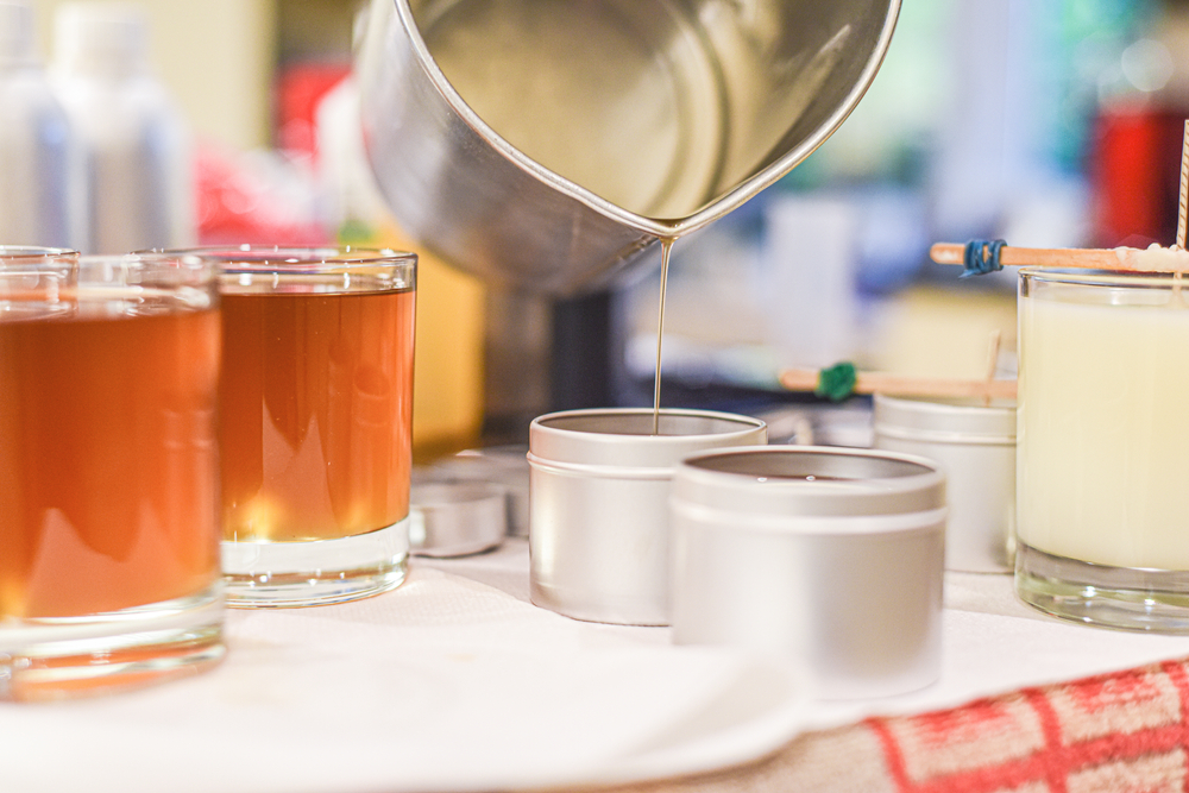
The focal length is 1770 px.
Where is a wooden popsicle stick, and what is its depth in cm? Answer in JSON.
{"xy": [904, 385], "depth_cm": 54.6}
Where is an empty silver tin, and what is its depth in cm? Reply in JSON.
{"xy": [815, 562], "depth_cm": 40.8}
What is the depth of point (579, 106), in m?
0.59
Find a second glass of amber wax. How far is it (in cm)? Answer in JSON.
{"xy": [313, 421], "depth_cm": 48.4}
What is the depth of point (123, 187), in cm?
74.2
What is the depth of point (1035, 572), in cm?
49.2
